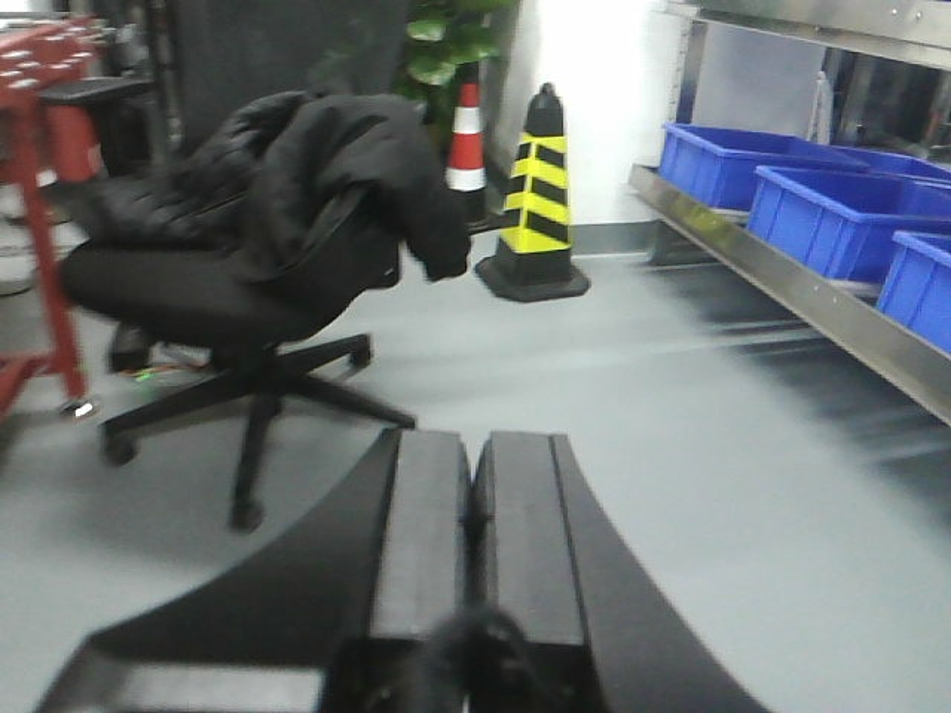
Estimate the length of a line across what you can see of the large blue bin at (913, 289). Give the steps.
True span: about 18.0 cm
Endpoints: (913, 233), (913, 330)
Span in pixels = 330 - 233 = 97 px
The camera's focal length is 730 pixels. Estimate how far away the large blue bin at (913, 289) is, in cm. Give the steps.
Depth = focal length * true span / span in pixels = 730 * 18.0 / 97 = 135.5 cm
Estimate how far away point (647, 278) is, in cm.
240.1
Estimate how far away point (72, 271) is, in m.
1.22
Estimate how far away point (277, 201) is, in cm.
114.0
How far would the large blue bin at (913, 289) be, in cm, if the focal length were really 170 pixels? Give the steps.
Depth = focal length * true span / span in pixels = 170 * 18.0 / 97 = 31.5 cm
